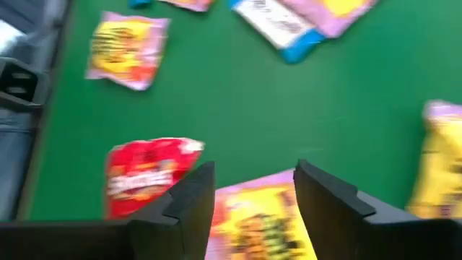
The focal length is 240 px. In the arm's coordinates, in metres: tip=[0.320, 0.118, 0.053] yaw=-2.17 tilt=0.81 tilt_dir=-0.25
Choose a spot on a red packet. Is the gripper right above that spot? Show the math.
Red packet: pixel (148, 163)
Spot straight below the gripper: (277, 187)
Error right in the picture ≈ -0.097 m
Error up in the picture ≈ 0.021 m
Picture right, in the arm's axes = (cos(yaw), sin(yaw)) = (cos(-2.17), sin(-2.17)) = (-0.564, -0.826)
Picture up, in the arm's axes = (-sin(yaw), cos(yaw)) = (0.826, -0.564)
Move = error right * picture right + error up * picture up = -0.097 * (-0.564, -0.826) + 0.021 * (0.826, -0.564) = (0.072, 0.068) m
New position = tip + move = (0.320, 0.118) + (0.072, 0.068) = (0.392, 0.186) m
Length of the move = sqrt(0.072^2 + 0.068^2) = 0.099 m
Lined up (within 0.02 m)? 0.099 >= 0.02, so no
